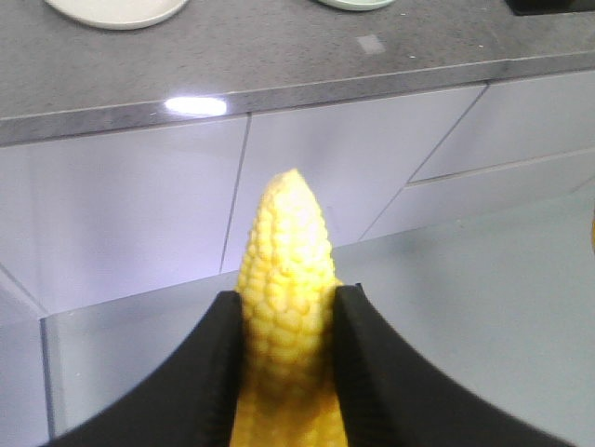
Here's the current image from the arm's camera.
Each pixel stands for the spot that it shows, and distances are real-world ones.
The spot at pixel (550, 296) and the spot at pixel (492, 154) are 0.7 meters apart.
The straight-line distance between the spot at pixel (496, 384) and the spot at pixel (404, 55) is 1.0 meters.
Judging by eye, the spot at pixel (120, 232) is 0.8 meters from the camera.
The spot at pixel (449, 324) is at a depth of 1.3 meters.
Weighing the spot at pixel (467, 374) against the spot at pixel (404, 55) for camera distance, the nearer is the spot at pixel (404, 55).
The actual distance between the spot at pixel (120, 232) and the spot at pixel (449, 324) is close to 1.0 meters.
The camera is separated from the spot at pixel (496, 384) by 1.3 meters.
